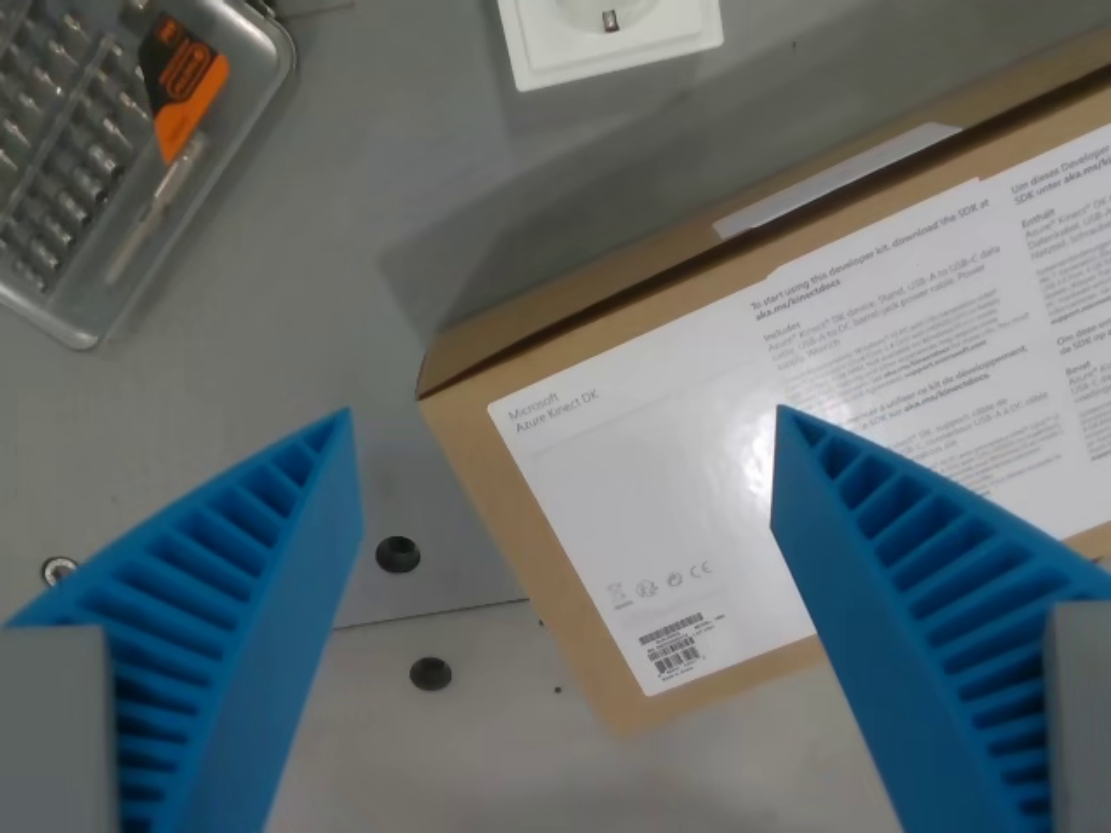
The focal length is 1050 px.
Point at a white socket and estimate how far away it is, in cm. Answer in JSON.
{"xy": [558, 39], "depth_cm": 29.9}
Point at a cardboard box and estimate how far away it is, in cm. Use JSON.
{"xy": [580, 316], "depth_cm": 32.7}
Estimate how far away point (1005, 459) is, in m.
0.344
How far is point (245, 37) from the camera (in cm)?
32.7
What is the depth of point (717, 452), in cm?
34.2
